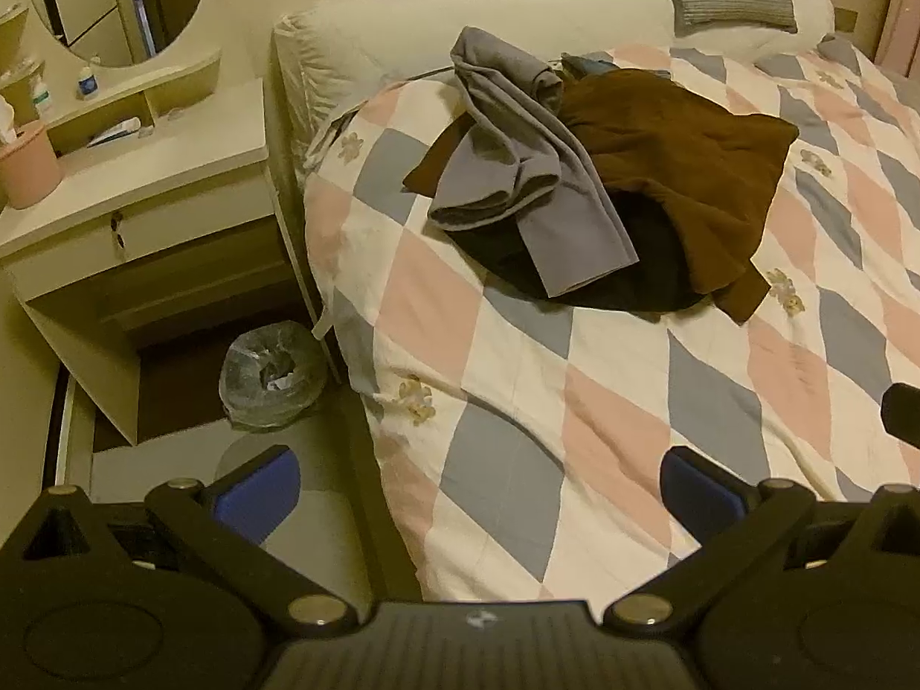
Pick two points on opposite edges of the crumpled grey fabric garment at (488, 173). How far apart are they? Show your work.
Physical span ≈ 18.7 cm
Endpoints: (431, 200), (574, 135)
Span in the image = √((574 − 431)² + (200 − 135)²) = 157 px
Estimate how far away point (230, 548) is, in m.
0.07
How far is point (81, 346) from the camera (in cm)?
94.6
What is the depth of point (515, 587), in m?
0.42
